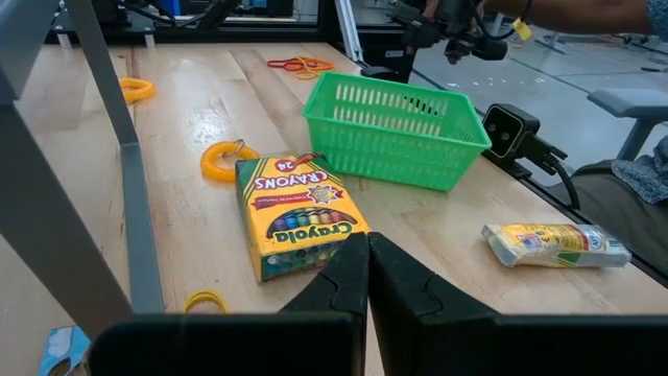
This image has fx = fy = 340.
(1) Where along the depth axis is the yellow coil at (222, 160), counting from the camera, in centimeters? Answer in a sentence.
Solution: The z-distance from the camera to the yellow coil at (222, 160) is 30.1 cm.
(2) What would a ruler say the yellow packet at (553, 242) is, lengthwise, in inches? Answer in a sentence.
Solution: Along its longest axis, the yellow packet at (553, 242) measures 4.0 in.
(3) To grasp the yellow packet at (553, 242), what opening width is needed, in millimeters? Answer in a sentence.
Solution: The width across the yellow packet at (553, 242) works out to 32 mm.
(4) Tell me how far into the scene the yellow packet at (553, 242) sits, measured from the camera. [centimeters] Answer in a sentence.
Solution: The camera sees the yellow packet at (553, 242) at a depth of 23.7 cm.
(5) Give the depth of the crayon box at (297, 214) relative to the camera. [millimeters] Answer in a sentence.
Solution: Relative to the camera, the crayon box at (297, 214) sits at a depth of 220 mm.
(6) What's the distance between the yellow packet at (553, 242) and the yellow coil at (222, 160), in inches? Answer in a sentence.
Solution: Measured point to point, the yellow packet at (553, 242) and the yellow coil at (222, 160) are 10.6 in apart.
